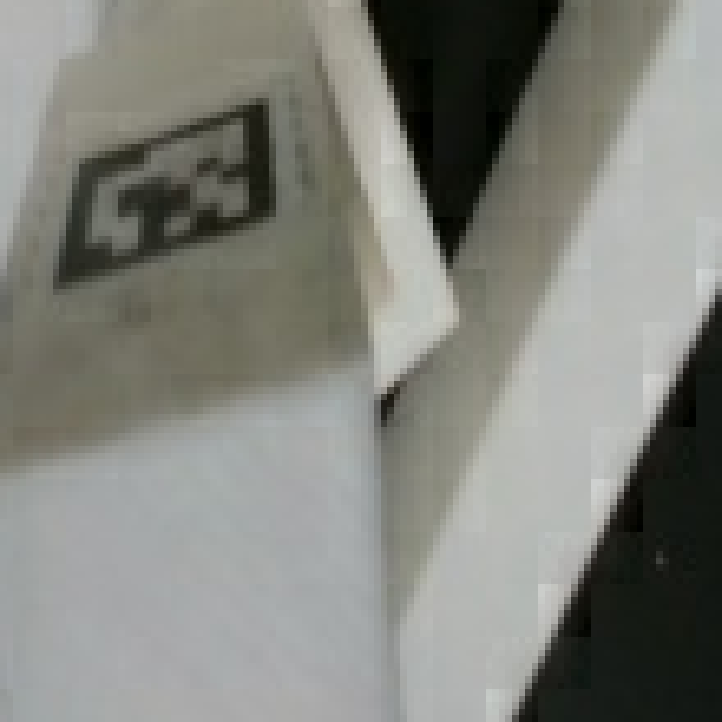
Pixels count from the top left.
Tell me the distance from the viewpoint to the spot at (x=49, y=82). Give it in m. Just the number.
0.152
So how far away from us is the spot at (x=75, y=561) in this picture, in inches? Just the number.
3.0
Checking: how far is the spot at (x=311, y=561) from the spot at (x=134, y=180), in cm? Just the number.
3.9
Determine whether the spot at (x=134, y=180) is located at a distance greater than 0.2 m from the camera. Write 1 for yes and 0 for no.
0
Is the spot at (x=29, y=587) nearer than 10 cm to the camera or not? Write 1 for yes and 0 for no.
1
